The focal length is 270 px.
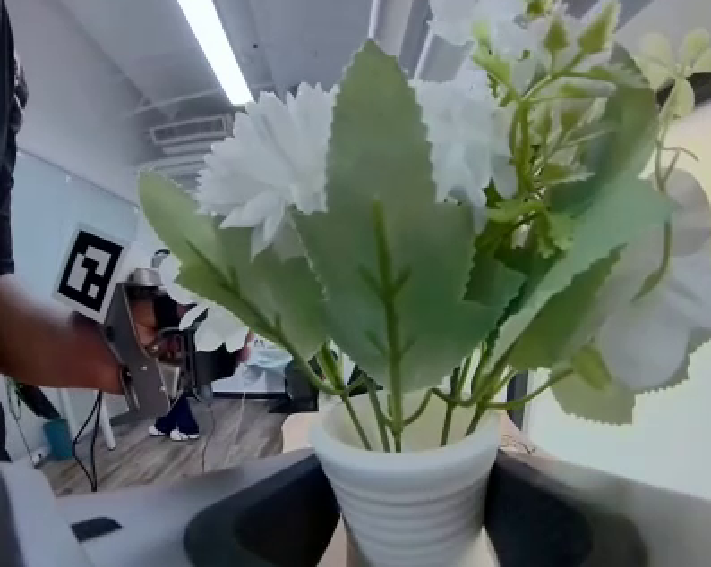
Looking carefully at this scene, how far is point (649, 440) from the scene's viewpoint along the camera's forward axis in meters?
0.437

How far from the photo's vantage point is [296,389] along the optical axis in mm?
1838

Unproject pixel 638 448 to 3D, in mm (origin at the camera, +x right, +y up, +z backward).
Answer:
(881, -516, -469)

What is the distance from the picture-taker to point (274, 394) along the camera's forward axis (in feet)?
9.653

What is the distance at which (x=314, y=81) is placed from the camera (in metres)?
2.314

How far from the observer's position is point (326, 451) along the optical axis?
70mm

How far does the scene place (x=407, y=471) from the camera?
57mm

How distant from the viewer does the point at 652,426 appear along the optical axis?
1.436 feet

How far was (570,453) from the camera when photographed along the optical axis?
2.526ft

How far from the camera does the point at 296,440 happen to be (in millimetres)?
779
